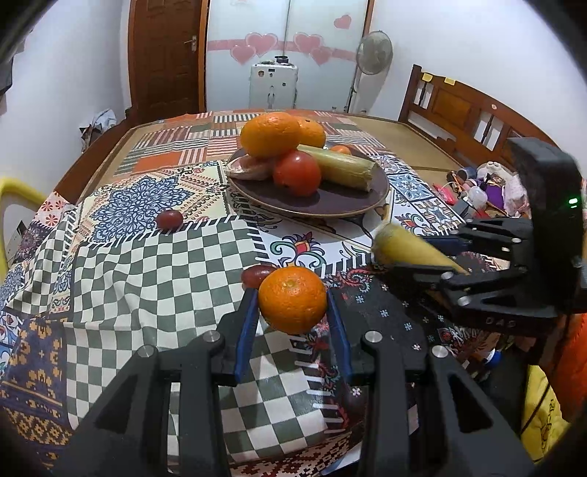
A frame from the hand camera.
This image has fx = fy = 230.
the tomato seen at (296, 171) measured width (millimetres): 47
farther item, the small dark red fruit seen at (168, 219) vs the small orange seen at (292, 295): small dark red fruit
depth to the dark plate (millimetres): 239
